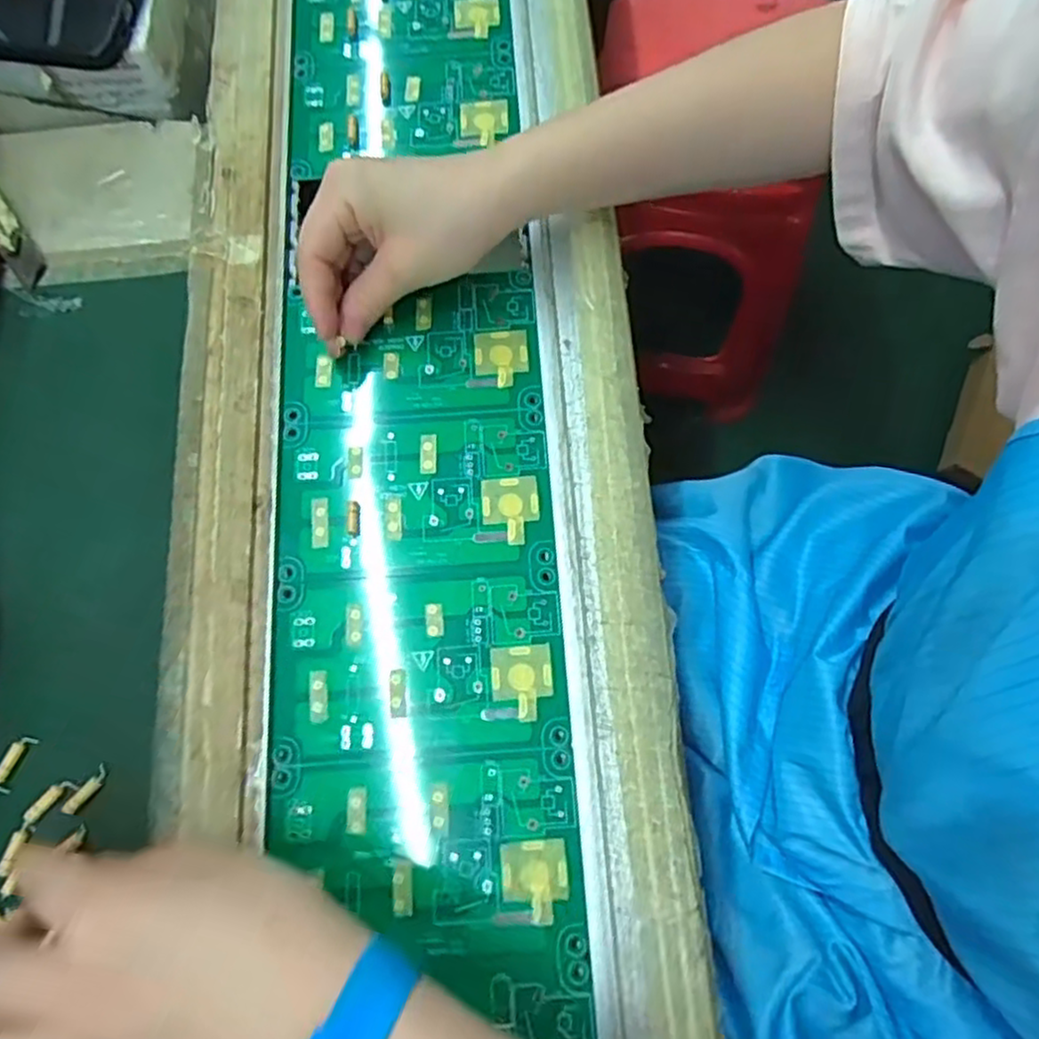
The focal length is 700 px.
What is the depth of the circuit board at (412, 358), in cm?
37.8
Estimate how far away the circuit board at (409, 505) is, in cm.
35.5
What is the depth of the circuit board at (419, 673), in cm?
33.1
